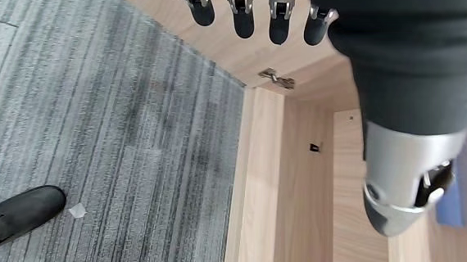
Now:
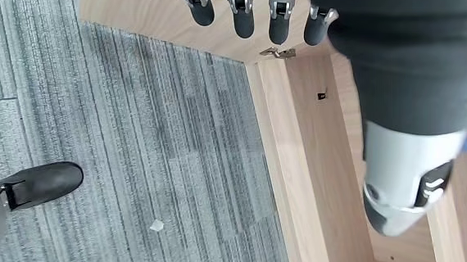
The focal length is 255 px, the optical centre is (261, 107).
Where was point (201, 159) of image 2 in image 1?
[161, 160]
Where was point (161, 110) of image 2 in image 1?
[143, 94]
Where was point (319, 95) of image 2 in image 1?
[312, 146]
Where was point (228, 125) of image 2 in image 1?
[205, 139]
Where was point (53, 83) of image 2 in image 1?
[57, 29]
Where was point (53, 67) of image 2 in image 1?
[65, 17]
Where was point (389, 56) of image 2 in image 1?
on the gripper
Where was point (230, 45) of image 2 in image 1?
[231, 55]
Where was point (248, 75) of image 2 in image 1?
[244, 100]
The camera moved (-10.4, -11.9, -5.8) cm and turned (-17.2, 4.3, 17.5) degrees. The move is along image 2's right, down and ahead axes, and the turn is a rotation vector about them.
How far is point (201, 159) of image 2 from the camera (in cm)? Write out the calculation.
Same point in image 1: (161, 160)
Lens distortion: small
With the camera's turn undone = (161, 160) rotated by (17.2, -4.3, -17.5) degrees = (151, 115)
Parallax in x = 151 - 201 = -50 px
Pixels from centre = 151 - 261 = -110 px
Depth = (focal length * move right - pixels from centre * move ahead) / parallax = (255 * (-10.4) - (-110) * (-5.8)) / (-50) = (-2652 - 638) / (-50) = -3290 / (-50) = 65.8 cm
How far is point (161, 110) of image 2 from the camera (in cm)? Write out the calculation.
Same point in image 1: (143, 94)
Lens distortion: small
With the camera's turn undone = (143, 94) rotated by (17.2, -4.3, -17.5) degrees = (103, 56)
Parallax in x = 103 - 161 = -58 px
Pixels from centre = 103 - 261 = -158 px
Depth = (focal length * move right - pixels from centre * move ahead) / parallax = (255 * (-10.4) - (-158) * (-5.8)) / (-58) = (-2652 - 916.4) / (-58) = -3568.4 / (-58) = 61.5 cm
